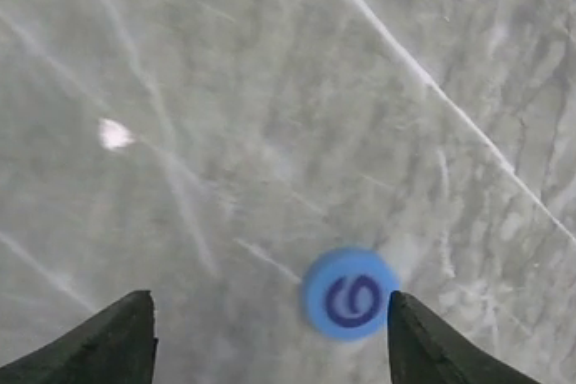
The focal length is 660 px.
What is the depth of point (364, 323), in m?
0.227
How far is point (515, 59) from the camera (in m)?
0.206
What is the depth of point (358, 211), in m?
0.214
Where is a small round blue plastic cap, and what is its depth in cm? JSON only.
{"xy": [348, 288], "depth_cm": 22.1}
